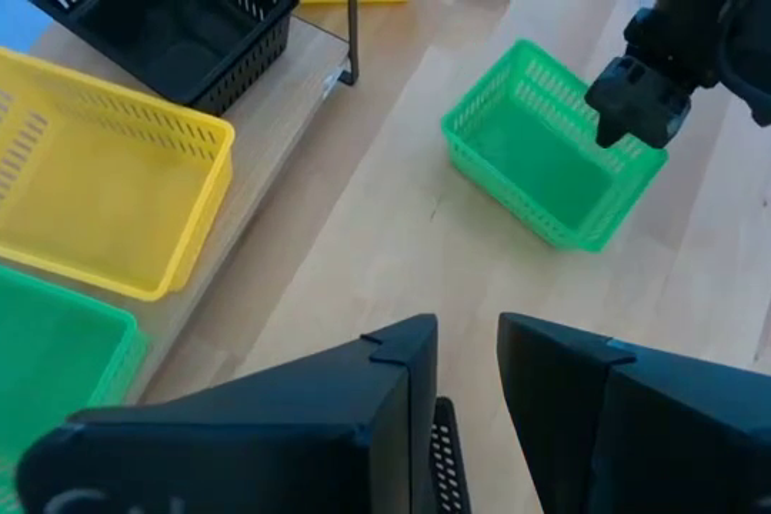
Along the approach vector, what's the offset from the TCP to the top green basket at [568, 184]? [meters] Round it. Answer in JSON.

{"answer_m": 0.32}

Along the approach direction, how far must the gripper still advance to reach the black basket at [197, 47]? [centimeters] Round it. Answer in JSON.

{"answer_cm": 27}

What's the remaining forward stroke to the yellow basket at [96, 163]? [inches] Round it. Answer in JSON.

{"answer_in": 8}

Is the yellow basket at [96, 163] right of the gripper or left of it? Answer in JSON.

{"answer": "left"}

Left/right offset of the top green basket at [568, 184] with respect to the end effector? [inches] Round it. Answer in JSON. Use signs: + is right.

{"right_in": 5}

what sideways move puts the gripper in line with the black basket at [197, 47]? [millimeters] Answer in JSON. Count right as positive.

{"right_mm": -175}

